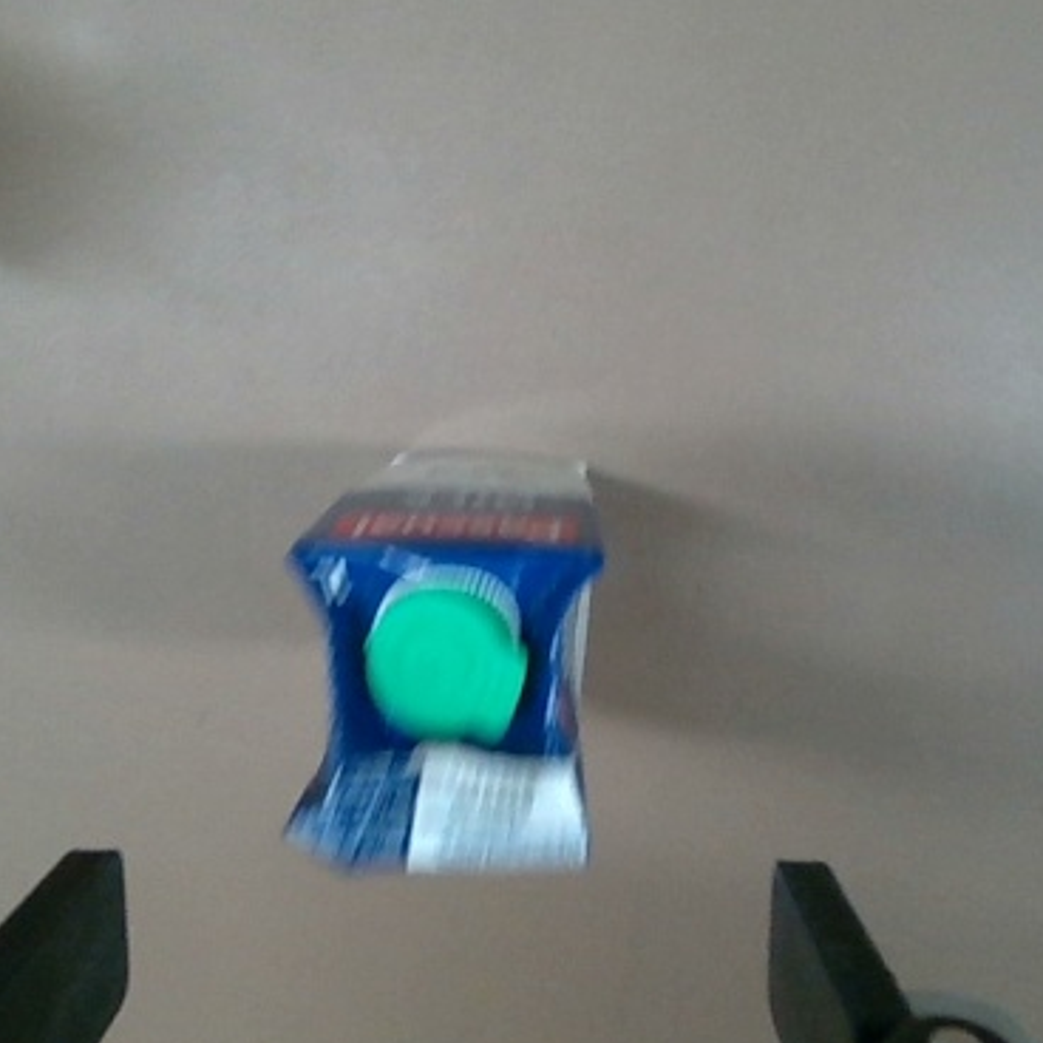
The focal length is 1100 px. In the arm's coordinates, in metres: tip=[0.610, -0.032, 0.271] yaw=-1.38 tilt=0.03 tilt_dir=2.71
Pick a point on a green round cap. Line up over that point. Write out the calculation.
Green round cap: at (443, 650)
Where the gripper would land: (477, 754)
Gap right in the picture ≈ -0.007 m
Gap up in the picture ≈ 0.024 m
Picture right, in the arm's axes = (cos(yaw), sin(yaw)) = (cos(-1.38), sin(-1.38)) = (0.190, -0.982)
Picture up, in the arm's axes = (-sin(yaw), cos(yaw)) = (0.982, 0.190)
Move = gap right · picture right + gap up · picture up = -0.007 · (0.190, -0.982) + 0.024 · (0.982, 0.190) = (0.022, 0.011) m
Target = tip + move = (0.610, -0.032) + (0.022, 0.011) = (0.632, -0.021) m
Length of the move = √(0.022² + 0.011²) = 0.025 m
Already lined up (within 0.02 m)? 0.025 ≥ 0.02, so no
